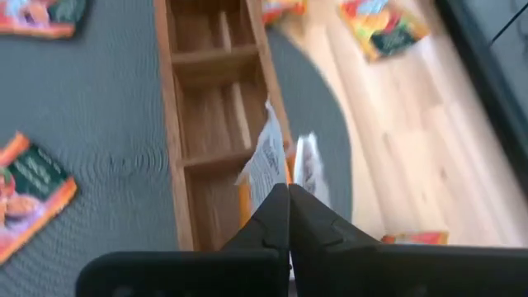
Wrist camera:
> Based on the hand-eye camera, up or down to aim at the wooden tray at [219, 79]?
up
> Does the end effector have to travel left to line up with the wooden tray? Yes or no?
yes
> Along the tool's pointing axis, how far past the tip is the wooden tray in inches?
approx. 4.9 inches
